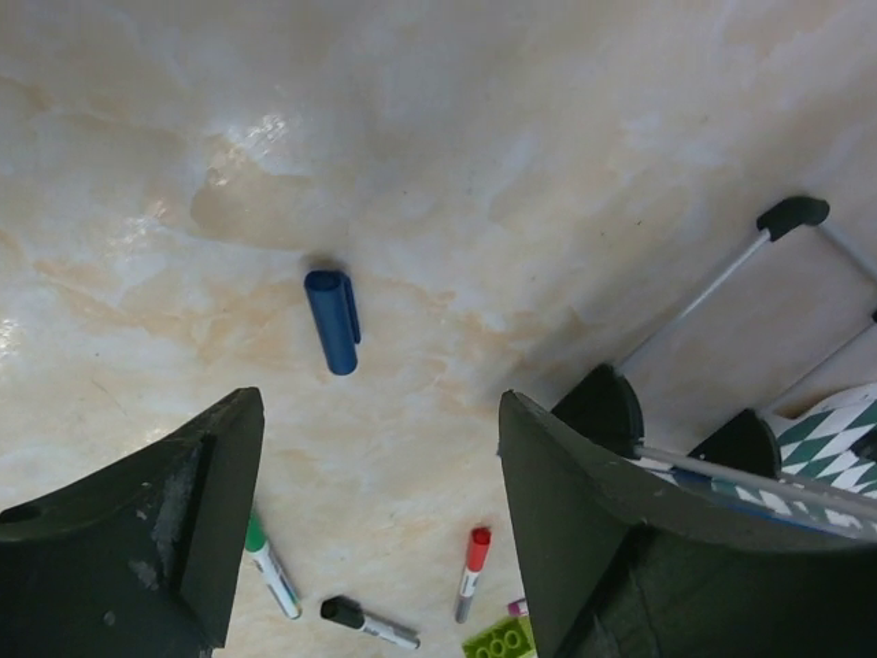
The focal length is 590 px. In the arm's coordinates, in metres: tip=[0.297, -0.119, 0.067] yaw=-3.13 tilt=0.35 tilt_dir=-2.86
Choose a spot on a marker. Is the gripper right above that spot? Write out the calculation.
Marker: at (343, 613)
Spot straight below the gripper: (328, 298)
Offset right in the image ~ -0.003 m
Offset up in the image ~ -0.262 m
Image right, in the arm's axes = (cos(yaw), sin(yaw)) = (cos(-3.13), sin(-3.13)) = (-1.000, -0.012)
Image up, in the arm's axes = (-sin(yaw), cos(yaw)) = (0.012, -1.000)
Move = offset right * image right + offset up * image up = -0.003 * (-1.000, -0.012) + (-0.262) * (0.012, -1.000) = (0.000, 0.262) m
New position = tip + move = (0.297, -0.119) + (0.000, 0.262) = (0.297, 0.143) m
Distance to move = sqrt(0.000**2 + 0.262**2) = 0.262 m
Lined up (within 0.02 m)? 0.262 >= 0.02, so no
